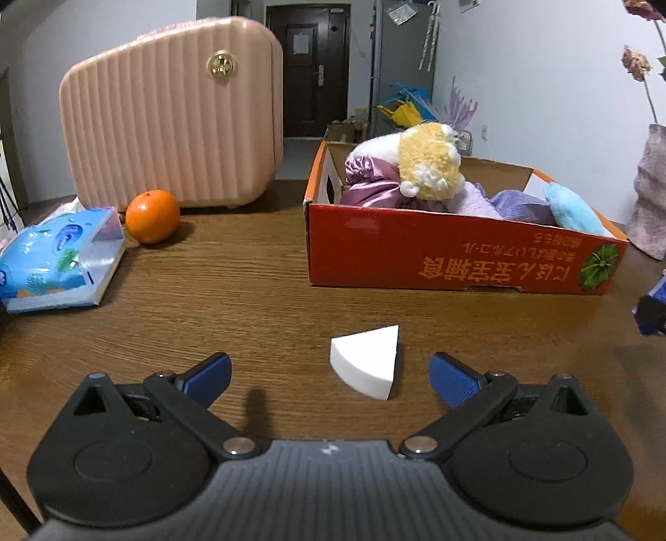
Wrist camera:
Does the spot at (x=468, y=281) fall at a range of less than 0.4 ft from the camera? Nope.
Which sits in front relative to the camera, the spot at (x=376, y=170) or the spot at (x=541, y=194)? The spot at (x=376, y=170).
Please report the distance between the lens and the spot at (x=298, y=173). About 9.6 ft.
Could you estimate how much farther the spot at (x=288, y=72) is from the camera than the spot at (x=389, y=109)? About 4.6 ft.
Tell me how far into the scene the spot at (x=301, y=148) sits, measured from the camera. About 12.4 ft.
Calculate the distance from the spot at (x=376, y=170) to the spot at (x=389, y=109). About 8.2 ft.
